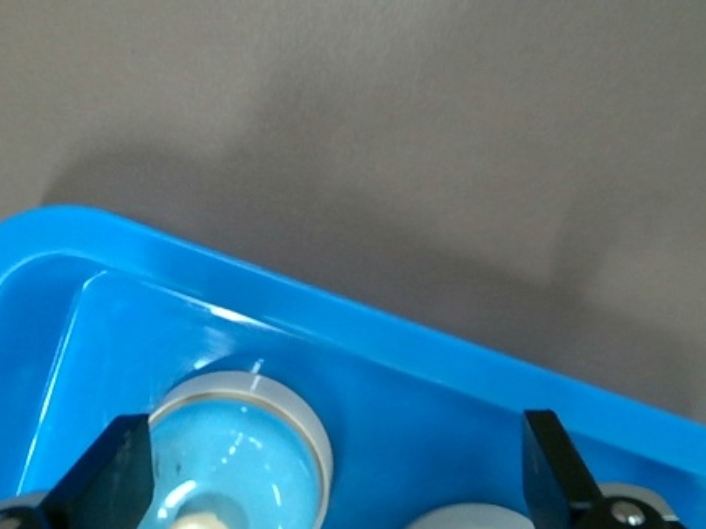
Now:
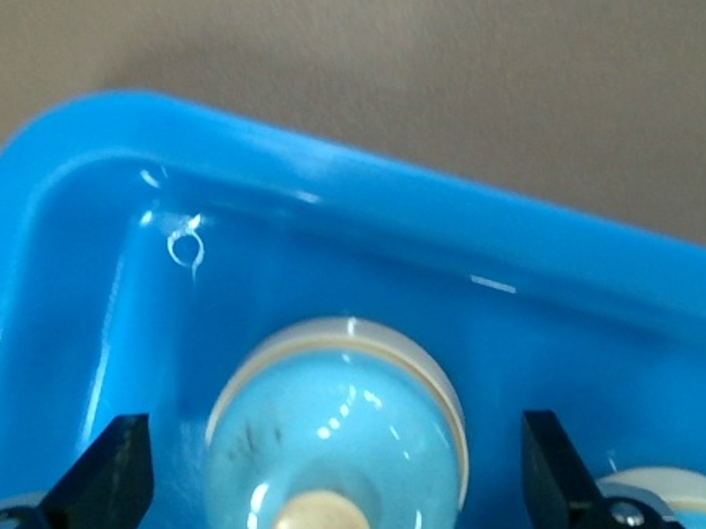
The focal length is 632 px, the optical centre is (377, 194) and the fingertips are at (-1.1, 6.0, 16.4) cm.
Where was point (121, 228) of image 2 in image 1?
[66, 295]
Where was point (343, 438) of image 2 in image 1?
[228, 471]
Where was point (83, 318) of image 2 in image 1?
[33, 360]
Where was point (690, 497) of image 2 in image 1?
out of view
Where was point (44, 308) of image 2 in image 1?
[4, 353]
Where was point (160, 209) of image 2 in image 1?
[98, 280]
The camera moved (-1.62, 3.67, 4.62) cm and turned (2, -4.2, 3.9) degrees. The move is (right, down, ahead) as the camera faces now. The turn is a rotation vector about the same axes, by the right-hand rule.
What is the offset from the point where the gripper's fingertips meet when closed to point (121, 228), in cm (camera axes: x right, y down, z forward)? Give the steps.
Same point in image 1: (66, 295)
Lens distortion: small
Without the rotation = (66, 295) rotated by (-2, 4.2, -3.9) degrees = (128, 333)
Shift in y = 333 - 228 = 105 px
Pixels from centre = 333 - 194 = 139 px
Depth = (focal length * move down - pixels from centre * move ahead) / shift = (632 * 3.67 - 139 * 4.62) / 105 = (2319.44 - 642.18) / 105 = 1677.26 / 105 = 16.0 cm
Right of the camera = (x - centre x) * depth / focal length = (121 - 377) * 16.0 / 632 = -6.5 cm
Down from the camera = (y - centre y) * depth / focal length = (228 - 194) * 16.0 / 632 = 0.9 cm
From the fingertips = (right, down, depth) - fingertips = (-6.5, 0.9, 16.0) - (-1.1, 6.0, 16.4) = (-5.4, -5.1, -0.4) cm
Between the fingers? no
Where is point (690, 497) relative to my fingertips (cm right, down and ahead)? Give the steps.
Same point in image 1: out of view, so can't triangulate
Depth by eye ~ 15.1 cm
Right of the camera = (x - centre x) * depth / focal length = (690 - 377) * 15.1 / 632 = 7.5 cm
Down from the camera = (y - centre y) * depth / focal length = (497 - 194) * 15.1 / 632 = 7.2 cm
From the fingertips = (right, down, depth) - fingertips = (7.5, 7.2, 15.1) - (-1.1, 6.0, 16.4) = (8.6, 1.2, -1.3) cm
Between the fingers? no
